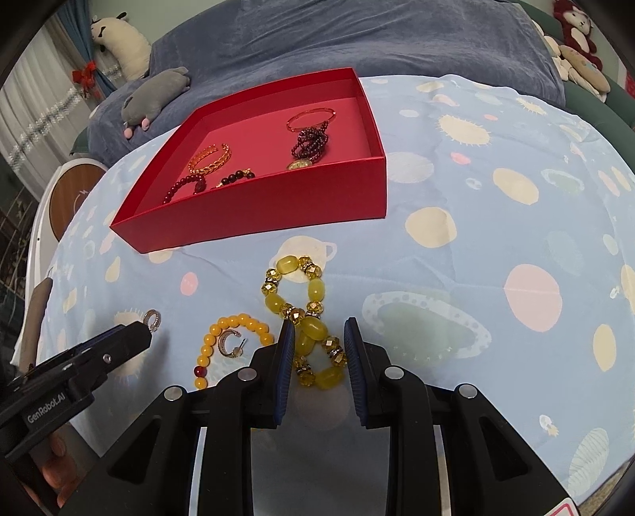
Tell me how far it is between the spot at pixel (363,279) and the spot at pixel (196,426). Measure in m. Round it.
Looks like 0.11 m.

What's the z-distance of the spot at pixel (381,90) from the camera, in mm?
The camera is 292 mm from the spot at pixel (381,90).

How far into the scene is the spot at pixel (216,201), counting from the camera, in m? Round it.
It's 0.15 m away.

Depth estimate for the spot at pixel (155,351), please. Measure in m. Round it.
The spot at pixel (155,351) sits about 0.15 m away.

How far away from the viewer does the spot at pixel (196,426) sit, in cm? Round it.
Its depth is about 6 cm.

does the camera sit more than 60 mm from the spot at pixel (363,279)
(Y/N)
Y

